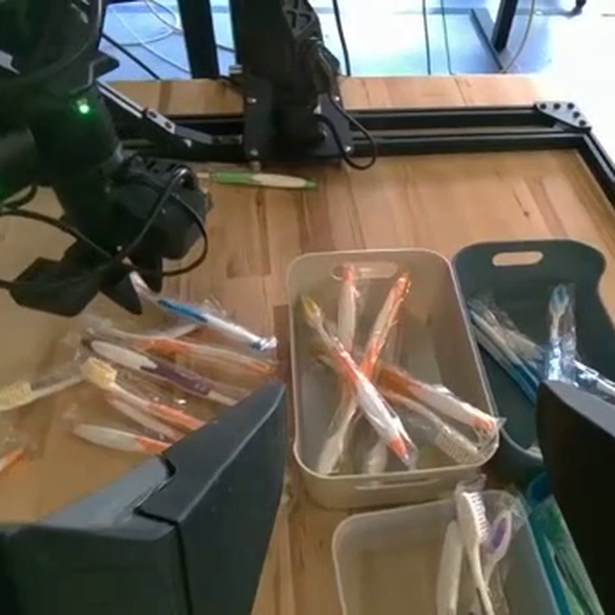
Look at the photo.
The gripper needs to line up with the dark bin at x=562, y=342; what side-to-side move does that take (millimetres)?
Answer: right by 148 mm
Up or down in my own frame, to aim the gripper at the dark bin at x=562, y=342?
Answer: down
